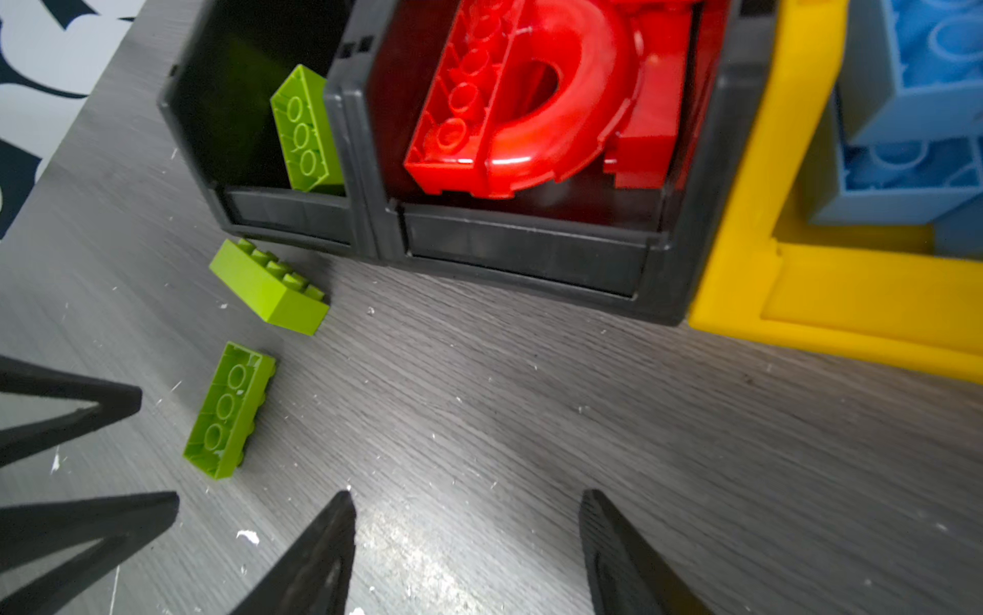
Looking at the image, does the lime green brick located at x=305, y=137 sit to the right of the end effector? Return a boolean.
false

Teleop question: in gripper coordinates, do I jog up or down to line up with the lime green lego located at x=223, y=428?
down

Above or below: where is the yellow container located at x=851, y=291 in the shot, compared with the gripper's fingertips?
above

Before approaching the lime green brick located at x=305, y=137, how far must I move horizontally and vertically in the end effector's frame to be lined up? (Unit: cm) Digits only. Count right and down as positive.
(-9.6, -8.1)

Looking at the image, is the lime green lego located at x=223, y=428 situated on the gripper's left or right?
left

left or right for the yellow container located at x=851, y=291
right

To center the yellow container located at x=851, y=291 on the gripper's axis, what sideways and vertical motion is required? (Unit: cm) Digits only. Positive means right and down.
(9.8, -5.2)

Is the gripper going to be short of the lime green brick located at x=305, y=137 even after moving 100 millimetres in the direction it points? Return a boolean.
true

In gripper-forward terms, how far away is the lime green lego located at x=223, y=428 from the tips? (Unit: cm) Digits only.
8.3

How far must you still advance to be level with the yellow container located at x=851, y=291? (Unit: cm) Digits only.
1.7

